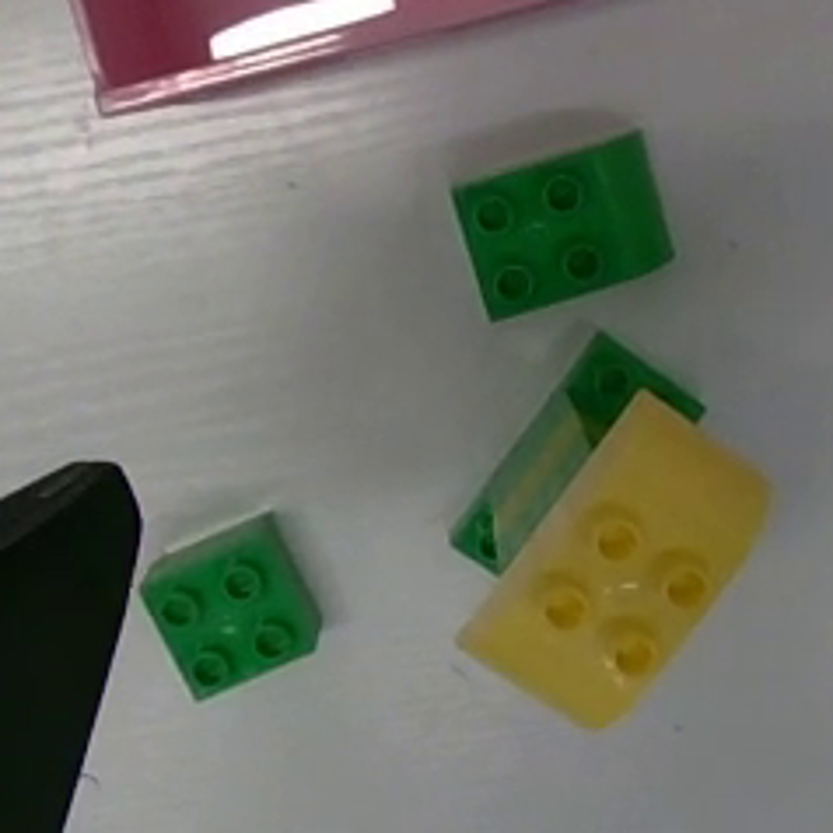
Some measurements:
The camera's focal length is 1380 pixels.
**Question:** If I flick the curved green brick seen at [561, 229] sideways toward whichever left-or-right border of the image is farthest, does it go left or right?
**Answer:** left

**Question:** Which of the yellow brick seen at [656, 526] or the curved green brick seen at [561, 229] survives longer if the picture is cropped downward from its top?
**Answer:** the yellow brick

